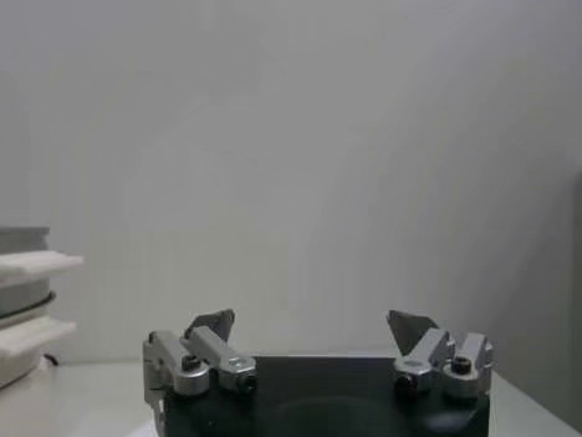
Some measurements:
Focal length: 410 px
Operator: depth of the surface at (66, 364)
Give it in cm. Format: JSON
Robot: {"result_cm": 65.8}
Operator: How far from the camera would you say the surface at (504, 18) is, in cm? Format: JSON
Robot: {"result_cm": 67.5}
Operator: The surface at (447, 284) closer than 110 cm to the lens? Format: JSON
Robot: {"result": true}
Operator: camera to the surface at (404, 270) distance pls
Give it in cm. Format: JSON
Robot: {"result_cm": 68.0}
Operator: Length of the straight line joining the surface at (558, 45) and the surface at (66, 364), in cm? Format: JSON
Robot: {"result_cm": 97.3}
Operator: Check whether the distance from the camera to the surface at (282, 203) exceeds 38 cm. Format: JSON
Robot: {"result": true}
